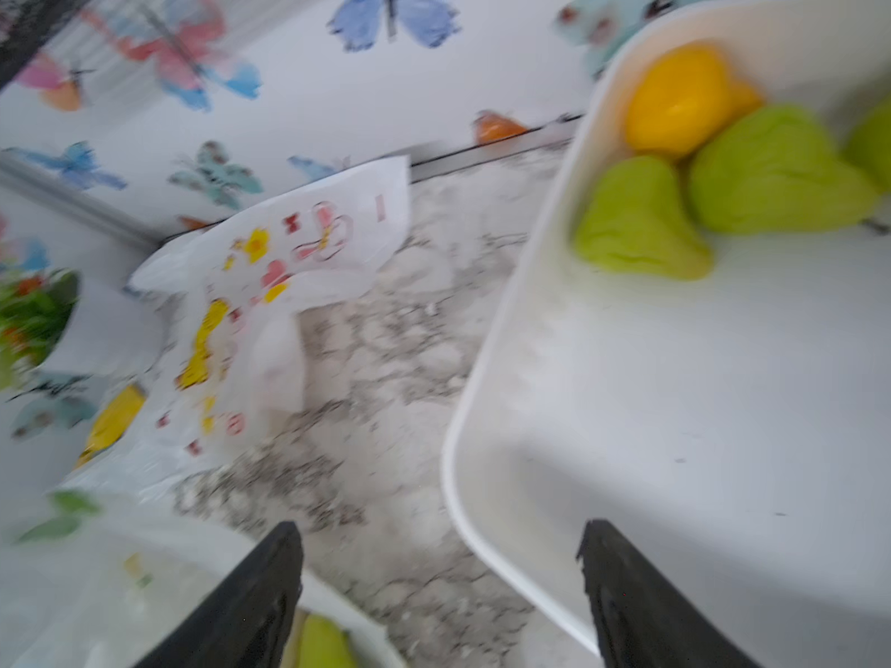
- wrist-cam TCP alignment to the green pear at <635, 232>: right: 0.125 meters / up: 0.035 meters
- the white tray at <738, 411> approach-axis distance ahead of gripper: 0.122 meters
- the green pear at <635, 232> offset from the fingertips along pointing direction: 0.174 meters
- the white tray sideways correction: right: 0.185 meters
